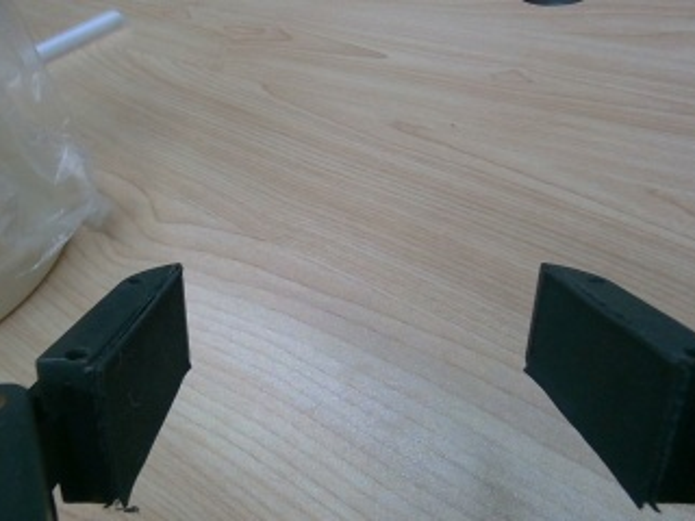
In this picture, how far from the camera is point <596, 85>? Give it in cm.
23.8 cm
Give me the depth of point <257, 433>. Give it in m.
0.159 m
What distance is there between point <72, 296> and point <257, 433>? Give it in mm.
112 mm
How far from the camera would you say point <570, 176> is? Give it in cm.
20.7 cm
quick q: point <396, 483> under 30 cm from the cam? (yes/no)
Yes
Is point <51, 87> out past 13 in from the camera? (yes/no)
No
